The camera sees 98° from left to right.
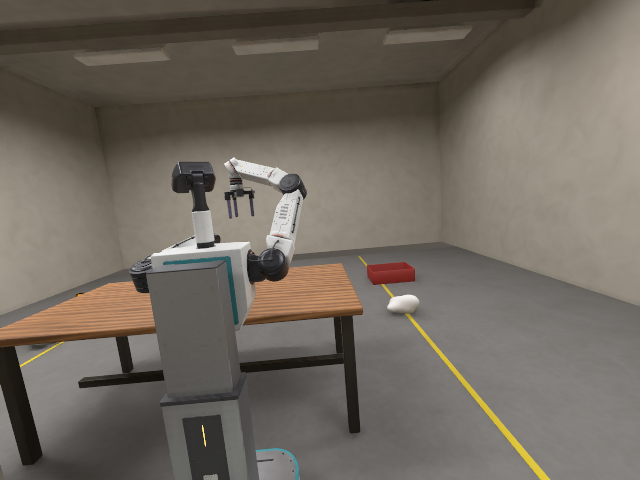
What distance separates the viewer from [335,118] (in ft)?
23.884

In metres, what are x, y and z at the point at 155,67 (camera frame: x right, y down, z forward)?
(-3.152, -3.306, 5.362)

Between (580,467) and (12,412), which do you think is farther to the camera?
(12,412)

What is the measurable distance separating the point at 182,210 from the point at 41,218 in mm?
2715

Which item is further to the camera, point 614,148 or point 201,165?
point 614,148

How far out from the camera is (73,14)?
379.3 cm

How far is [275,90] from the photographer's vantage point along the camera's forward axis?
22.775 ft

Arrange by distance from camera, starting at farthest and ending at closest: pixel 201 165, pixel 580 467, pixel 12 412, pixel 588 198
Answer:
pixel 588 198
pixel 12 412
pixel 580 467
pixel 201 165

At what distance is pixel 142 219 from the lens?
24.611ft

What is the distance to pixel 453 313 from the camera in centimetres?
331.3

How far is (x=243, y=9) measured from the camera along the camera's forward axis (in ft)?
13.016

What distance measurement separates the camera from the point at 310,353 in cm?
270.7

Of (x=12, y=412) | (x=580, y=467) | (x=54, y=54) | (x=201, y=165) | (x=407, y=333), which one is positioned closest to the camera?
(x=201, y=165)

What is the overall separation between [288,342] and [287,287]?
3.849ft

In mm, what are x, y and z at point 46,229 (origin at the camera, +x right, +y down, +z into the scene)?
(-5400, -207, 5525)

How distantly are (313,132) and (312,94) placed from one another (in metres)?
0.933

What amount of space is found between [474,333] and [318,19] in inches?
179.38

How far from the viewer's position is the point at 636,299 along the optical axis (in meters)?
3.140

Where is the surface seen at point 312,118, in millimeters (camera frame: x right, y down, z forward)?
(-195, -3154, 7262)

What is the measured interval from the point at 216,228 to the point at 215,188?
1.069m

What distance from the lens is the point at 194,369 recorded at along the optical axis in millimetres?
888

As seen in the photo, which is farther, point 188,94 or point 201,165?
point 188,94

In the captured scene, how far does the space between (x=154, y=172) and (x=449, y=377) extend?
795.0cm
